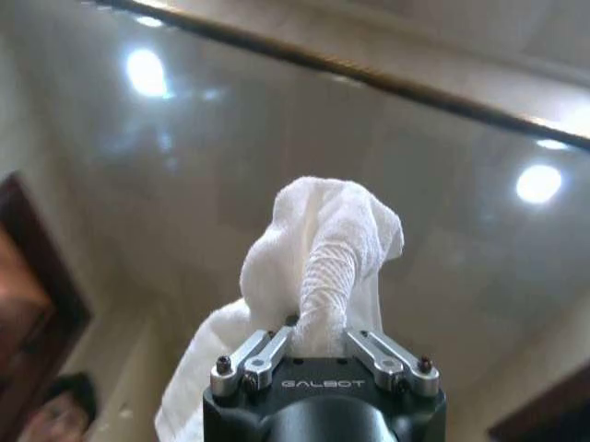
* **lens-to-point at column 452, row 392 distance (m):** 1.7
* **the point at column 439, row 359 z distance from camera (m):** 1.5
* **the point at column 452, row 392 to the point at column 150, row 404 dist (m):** 1.8
